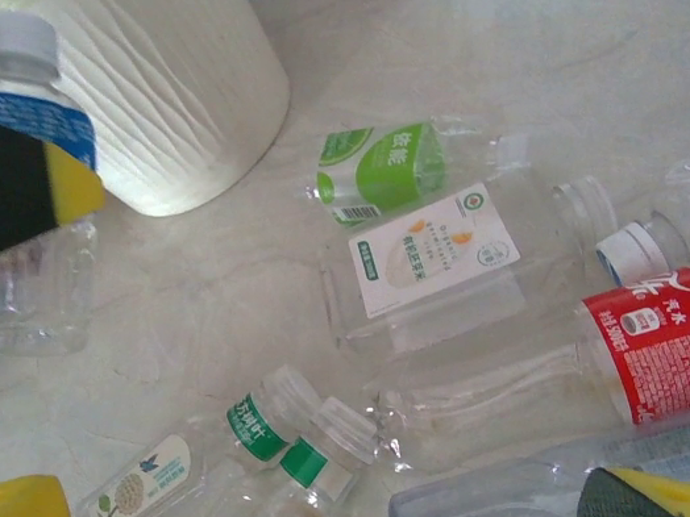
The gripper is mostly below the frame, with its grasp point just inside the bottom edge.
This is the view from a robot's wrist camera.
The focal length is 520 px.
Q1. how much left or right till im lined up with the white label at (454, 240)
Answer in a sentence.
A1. Taken left-right from the claw, the white label at (454, 240) is located 7.6 centimetres right.

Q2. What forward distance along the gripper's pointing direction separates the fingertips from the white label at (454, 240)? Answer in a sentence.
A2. The remaining forward travel before the fingers are even with the white label at (454, 240) is 21.0 centimetres.

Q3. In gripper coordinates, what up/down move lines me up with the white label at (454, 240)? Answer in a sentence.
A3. The up/down move of the end effector in its own frame that lines it up with the white label at (454, 240) is 2.4 centimetres down.

